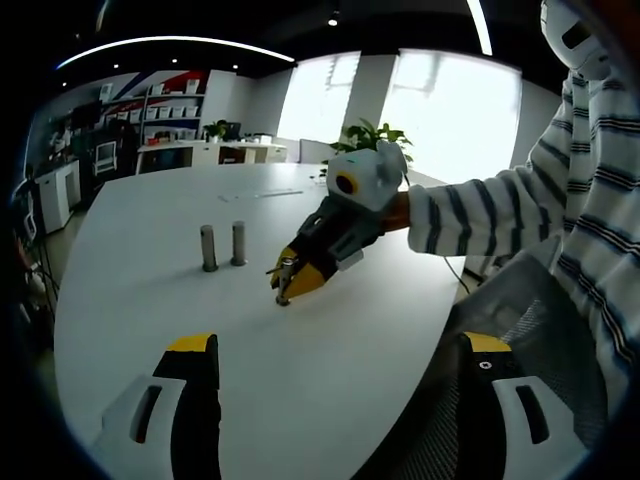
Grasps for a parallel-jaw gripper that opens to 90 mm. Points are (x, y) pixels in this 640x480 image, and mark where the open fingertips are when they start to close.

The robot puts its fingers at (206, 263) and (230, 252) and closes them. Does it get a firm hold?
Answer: No

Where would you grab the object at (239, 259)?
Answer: [[225, 242], [250, 242]]

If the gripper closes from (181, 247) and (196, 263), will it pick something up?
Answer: No

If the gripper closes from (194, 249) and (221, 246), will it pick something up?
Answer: Yes

